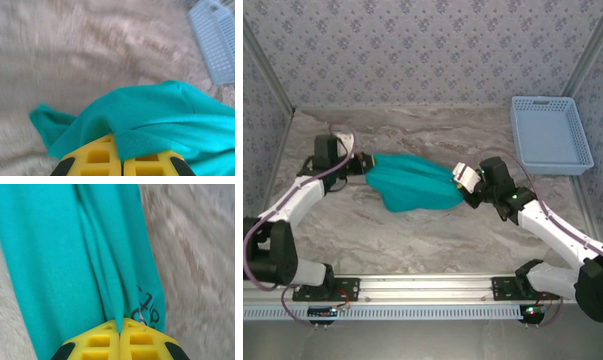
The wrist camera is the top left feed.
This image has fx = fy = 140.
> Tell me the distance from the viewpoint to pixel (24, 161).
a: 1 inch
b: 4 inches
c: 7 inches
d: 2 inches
c
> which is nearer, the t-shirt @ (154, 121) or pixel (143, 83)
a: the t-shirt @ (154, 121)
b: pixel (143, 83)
a
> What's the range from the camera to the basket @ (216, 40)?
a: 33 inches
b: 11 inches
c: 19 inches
c
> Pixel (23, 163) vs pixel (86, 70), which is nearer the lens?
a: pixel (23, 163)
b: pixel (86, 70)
a
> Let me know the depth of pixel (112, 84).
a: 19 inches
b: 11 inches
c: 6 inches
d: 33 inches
b
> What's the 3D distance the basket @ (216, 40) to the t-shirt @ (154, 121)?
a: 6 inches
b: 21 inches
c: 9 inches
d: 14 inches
b
